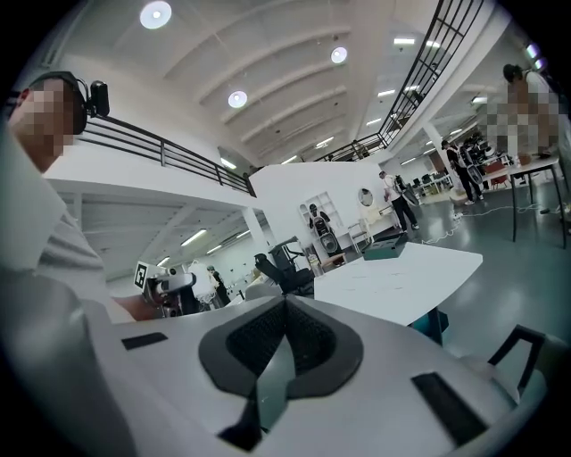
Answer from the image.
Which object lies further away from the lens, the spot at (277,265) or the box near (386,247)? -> spot at (277,265)
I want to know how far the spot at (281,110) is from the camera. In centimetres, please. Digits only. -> 473
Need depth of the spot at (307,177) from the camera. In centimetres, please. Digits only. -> 385
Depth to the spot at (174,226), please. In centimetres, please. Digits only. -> 242
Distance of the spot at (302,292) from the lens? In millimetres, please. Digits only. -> 2164
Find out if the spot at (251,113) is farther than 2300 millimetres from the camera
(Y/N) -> Y
